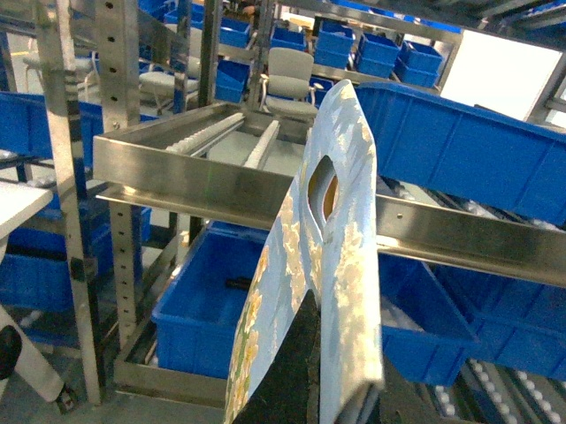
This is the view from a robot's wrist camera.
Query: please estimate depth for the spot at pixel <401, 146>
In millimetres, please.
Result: 701
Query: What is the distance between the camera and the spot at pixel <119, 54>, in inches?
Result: 24.4
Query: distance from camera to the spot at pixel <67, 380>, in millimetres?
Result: 1154
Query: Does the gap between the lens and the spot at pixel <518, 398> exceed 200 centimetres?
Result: No
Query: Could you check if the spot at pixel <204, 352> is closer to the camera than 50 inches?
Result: Yes
